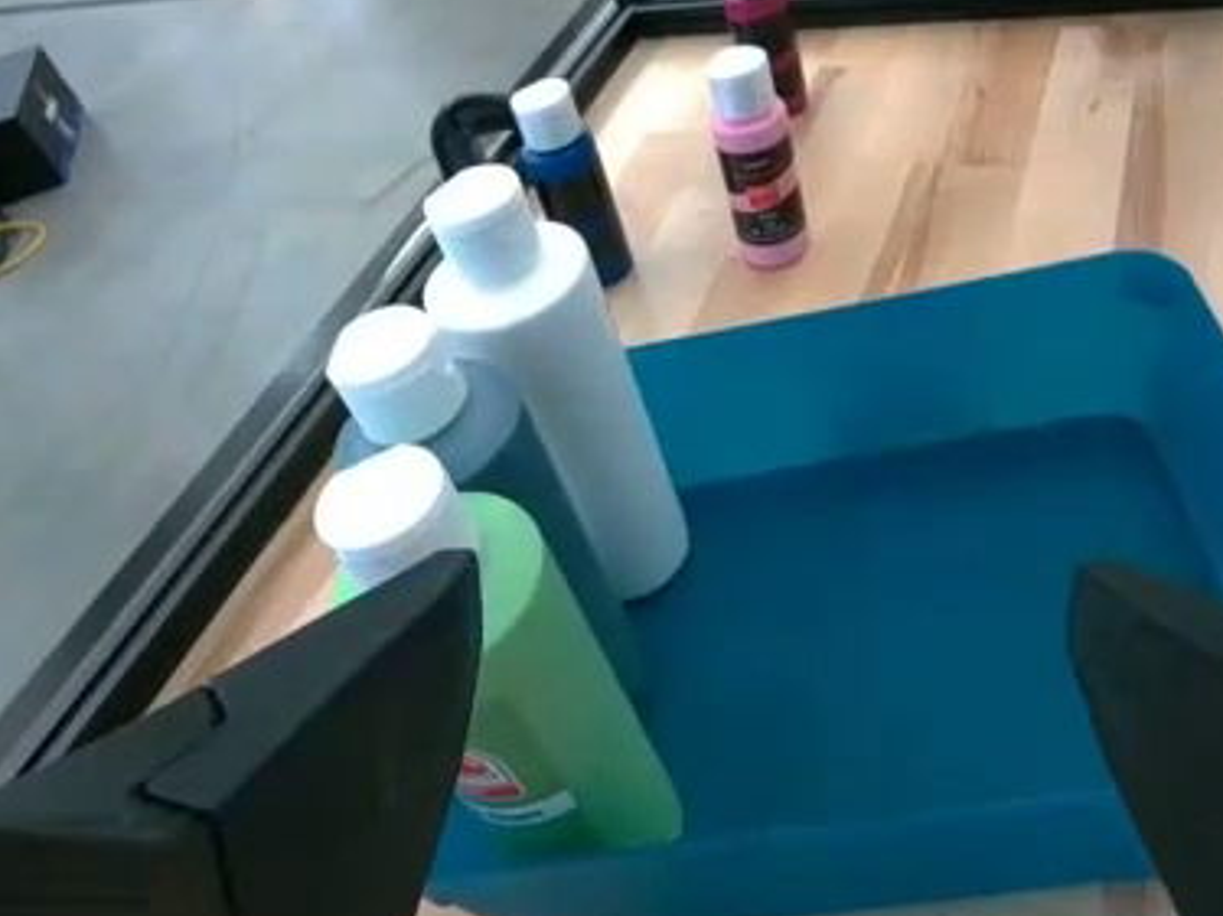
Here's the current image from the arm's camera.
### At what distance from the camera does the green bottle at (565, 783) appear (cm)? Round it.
25cm

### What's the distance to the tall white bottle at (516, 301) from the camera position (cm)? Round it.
29cm

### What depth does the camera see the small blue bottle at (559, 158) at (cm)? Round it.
48cm

